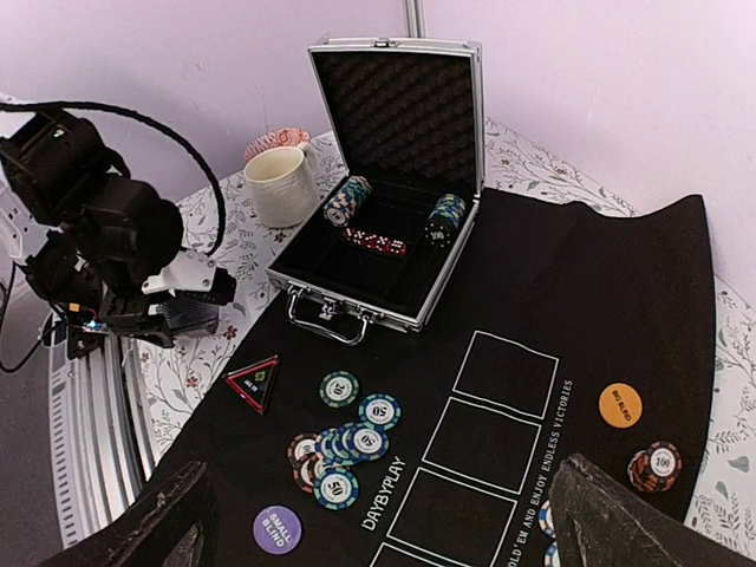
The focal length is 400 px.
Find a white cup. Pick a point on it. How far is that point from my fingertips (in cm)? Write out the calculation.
Where the fingertips would meet: pixel (385, 486), depth ≈ 9.3 cm
White cup: pixel (272, 186), depth ≈ 51.8 cm
Forward = object depth - fingertip depth = 51.8 - 9.3 = 42.5 cm
Right of the fingertips ≈ -14.6 cm
Down from the fingertips ≈ -18.0 cm
Distance = √(forward² + right² + down²) = √(42.5² + (-14.6)² + (-18.0)²) = 48.4 cm
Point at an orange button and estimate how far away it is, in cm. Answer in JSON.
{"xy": [620, 406], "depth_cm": 33.8}
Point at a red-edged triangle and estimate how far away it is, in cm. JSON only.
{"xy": [251, 383], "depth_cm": 41.1}
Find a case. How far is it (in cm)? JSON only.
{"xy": [403, 99], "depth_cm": 44.1}
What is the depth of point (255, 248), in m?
0.557
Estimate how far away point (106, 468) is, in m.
0.358
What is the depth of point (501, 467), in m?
0.326
